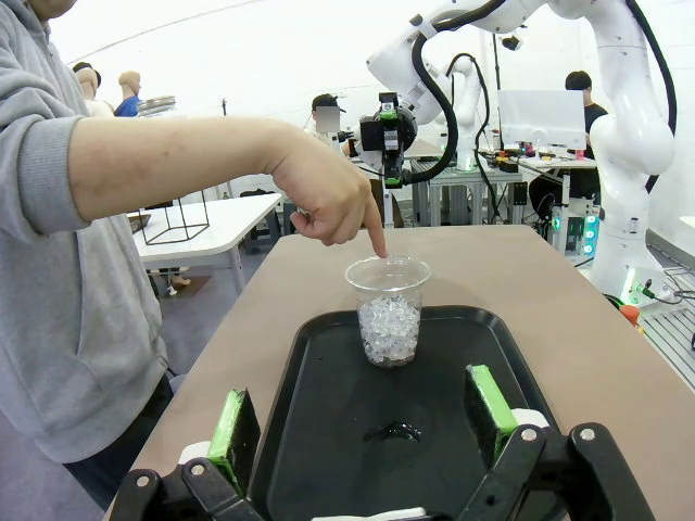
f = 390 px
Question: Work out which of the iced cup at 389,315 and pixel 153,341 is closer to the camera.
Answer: the iced cup at 389,315

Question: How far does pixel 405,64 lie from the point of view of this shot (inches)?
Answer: 26.5 in

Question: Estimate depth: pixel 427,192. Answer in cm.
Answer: 242.4 cm

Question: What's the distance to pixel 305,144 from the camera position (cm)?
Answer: 32.5 cm

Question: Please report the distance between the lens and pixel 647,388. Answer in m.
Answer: 0.328 m

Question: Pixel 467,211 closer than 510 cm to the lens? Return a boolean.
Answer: true

